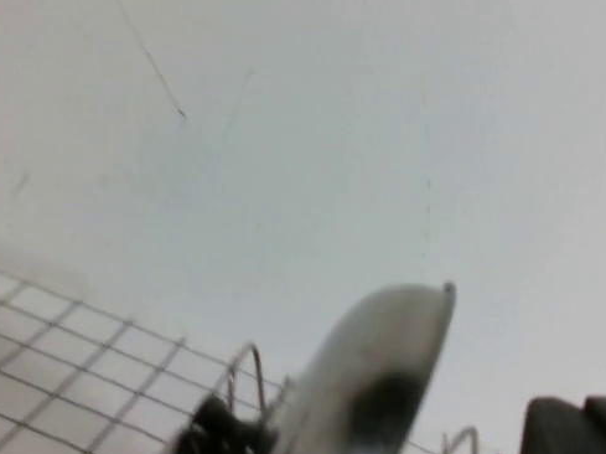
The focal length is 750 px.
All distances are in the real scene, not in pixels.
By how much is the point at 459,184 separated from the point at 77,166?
0.286m

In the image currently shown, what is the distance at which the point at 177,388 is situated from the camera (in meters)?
0.578

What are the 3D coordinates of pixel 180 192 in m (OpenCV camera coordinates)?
(-0.092, -0.026, 0.561)

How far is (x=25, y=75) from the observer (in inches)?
21.79

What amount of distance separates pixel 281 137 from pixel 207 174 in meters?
0.065

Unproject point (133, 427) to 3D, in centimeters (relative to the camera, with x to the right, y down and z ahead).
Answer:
(-11.8, 14.0, 51.9)

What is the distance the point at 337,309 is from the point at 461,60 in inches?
7.90

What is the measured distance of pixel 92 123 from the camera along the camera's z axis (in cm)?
55.7

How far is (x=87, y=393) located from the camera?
0.536m

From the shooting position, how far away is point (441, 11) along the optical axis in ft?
1.539

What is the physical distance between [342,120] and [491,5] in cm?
11.5

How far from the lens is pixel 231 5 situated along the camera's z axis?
50.0 cm

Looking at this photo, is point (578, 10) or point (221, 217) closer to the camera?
point (578, 10)

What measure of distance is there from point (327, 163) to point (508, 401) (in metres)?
0.220

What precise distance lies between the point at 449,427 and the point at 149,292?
257 millimetres

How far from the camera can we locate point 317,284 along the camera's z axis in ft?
1.835

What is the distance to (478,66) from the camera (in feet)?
1.556

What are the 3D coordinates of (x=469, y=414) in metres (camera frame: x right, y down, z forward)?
(0.125, 0.142, 0.569)

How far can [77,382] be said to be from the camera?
1.785 ft
